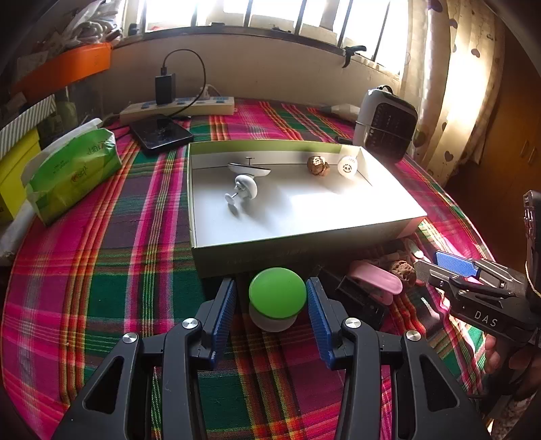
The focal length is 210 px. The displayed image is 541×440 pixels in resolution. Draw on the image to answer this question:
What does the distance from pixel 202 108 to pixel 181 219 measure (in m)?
0.30

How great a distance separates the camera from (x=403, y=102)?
0.26 metres

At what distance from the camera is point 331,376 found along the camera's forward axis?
10.9cm

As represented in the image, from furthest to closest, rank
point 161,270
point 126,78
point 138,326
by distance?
1. point 126,78
2. point 161,270
3. point 138,326

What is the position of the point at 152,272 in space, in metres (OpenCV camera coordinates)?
(-0.090, 0.032, 0.137)

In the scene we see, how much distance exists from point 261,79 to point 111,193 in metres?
0.49

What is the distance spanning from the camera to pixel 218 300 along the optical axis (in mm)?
93

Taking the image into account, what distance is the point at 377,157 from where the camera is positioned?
33.3cm

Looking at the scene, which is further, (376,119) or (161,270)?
(376,119)

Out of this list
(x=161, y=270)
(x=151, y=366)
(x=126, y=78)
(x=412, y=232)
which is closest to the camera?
(x=151, y=366)

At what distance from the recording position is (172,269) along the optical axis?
0.14 meters

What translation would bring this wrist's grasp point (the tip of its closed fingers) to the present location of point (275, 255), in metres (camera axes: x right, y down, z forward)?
(0.004, -0.017, 0.013)

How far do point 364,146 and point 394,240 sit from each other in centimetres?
20.0

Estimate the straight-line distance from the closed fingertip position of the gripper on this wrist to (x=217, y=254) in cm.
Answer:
3.8

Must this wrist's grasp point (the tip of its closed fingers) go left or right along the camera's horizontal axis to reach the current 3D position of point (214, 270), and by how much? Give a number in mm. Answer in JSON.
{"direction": "left", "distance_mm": 38}

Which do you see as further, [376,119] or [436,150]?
[436,150]

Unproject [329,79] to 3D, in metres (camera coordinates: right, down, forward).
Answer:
(0.178, -0.453, 0.487)

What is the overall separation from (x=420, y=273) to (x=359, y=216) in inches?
3.70

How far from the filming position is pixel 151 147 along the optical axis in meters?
0.24

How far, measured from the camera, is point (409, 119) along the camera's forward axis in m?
0.27

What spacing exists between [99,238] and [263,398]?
0.19 metres

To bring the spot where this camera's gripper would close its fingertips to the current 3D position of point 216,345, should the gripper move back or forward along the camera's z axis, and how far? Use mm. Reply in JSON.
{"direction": "back", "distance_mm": 60}

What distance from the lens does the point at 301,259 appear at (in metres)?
0.16

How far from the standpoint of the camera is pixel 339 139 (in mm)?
362

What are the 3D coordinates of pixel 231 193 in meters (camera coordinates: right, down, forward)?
(-0.040, -0.037, 0.207)

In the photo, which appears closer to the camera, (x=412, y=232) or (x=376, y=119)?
(x=412, y=232)
